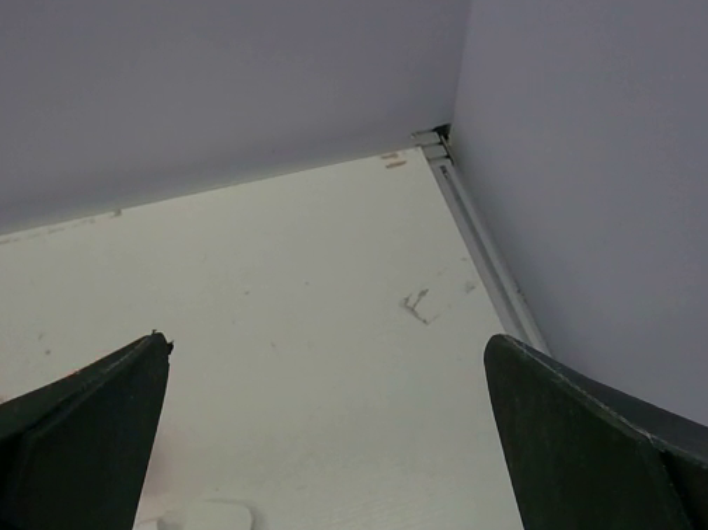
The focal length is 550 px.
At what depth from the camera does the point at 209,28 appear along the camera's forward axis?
24.86 inches

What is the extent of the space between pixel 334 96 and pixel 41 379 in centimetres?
51.1

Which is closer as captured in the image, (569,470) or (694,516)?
(694,516)

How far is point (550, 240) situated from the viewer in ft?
2.05

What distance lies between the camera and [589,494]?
9.1 cm

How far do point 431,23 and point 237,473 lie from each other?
57.9 centimetres

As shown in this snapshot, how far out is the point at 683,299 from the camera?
44.0 centimetres

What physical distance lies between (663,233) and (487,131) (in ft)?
1.06

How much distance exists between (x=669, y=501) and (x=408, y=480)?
0.51 metres

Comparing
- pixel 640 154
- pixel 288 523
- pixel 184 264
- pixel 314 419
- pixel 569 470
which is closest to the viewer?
pixel 569 470

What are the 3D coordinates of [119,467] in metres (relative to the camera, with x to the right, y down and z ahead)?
(-0.050, 0.043, 0.114)

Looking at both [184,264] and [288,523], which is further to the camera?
[184,264]

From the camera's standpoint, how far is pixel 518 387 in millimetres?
126

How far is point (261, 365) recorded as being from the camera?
624 mm

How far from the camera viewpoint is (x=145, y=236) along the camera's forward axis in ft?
2.41

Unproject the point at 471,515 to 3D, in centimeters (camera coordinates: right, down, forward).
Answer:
(11.4, 24.2, 52.9)

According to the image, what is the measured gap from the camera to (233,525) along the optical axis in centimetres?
52.6

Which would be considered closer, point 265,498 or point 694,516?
point 694,516

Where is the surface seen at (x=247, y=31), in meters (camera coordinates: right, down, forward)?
(-0.125, -0.273, 0.647)

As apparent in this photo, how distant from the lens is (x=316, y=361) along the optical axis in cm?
62.6

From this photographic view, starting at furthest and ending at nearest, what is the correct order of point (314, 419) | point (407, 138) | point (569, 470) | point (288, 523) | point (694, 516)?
point (407, 138) > point (314, 419) > point (288, 523) > point (569, 470) > point (694, 516)

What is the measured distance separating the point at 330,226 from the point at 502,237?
8.95 inches

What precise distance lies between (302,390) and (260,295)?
138mm
